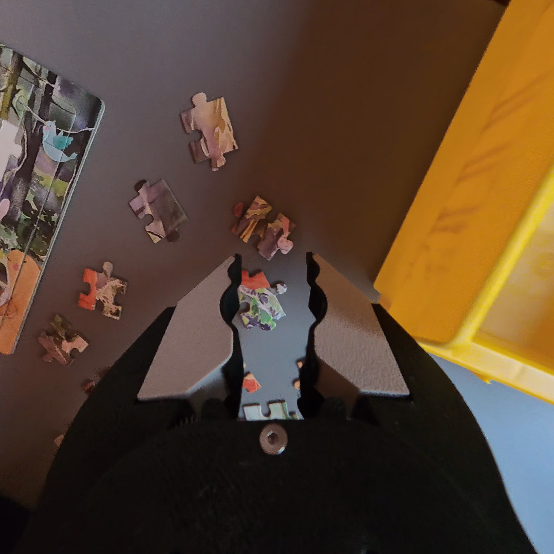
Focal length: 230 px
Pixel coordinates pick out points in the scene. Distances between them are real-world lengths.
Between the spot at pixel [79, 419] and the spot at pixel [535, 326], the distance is 0.243 m.
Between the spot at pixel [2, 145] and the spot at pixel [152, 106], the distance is 0.117 m.
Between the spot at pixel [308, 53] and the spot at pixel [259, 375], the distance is 0.222 m.
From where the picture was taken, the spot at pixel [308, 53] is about 0.147 m away.
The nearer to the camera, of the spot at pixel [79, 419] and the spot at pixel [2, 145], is the spot at pixel [79, 419].
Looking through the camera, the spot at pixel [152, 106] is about 0.158 m away.
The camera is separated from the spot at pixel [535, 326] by 0.156 m.
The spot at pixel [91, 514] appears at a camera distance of 0.040 m.
